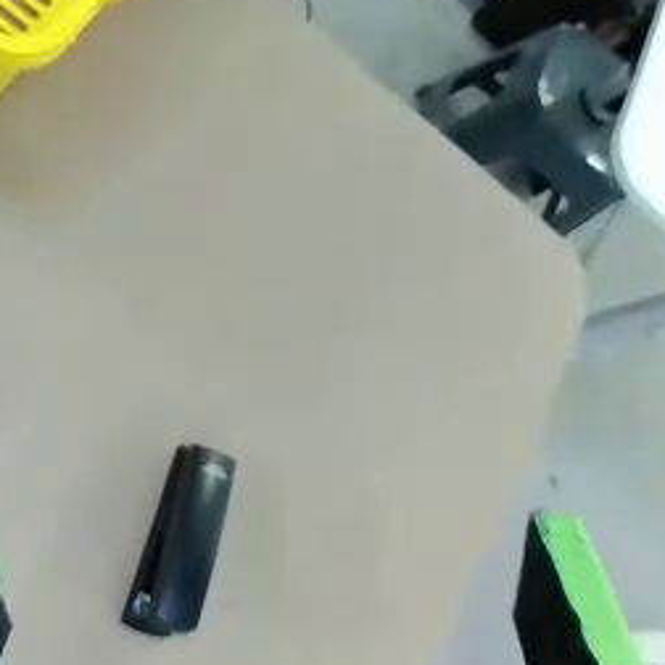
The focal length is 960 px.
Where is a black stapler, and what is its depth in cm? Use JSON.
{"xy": [175, 571], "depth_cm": 53.1}
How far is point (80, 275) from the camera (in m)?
0.603
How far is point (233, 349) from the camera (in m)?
0.632
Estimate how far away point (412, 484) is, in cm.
65.9
